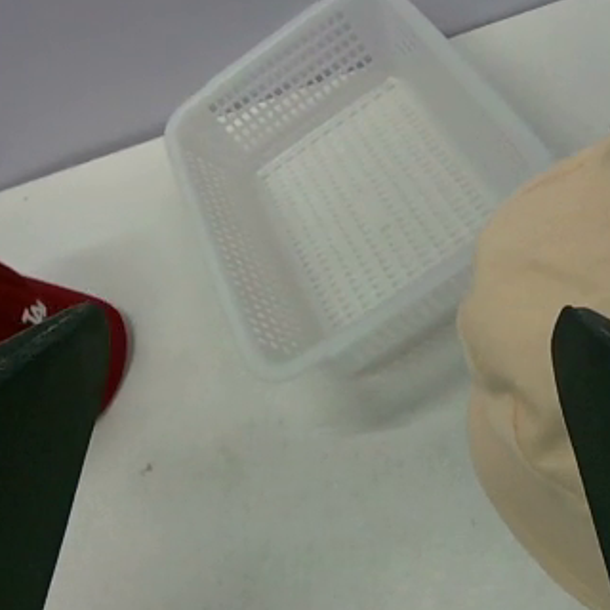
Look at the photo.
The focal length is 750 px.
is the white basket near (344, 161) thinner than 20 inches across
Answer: yes
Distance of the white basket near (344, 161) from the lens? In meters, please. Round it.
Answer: 0.74 meters
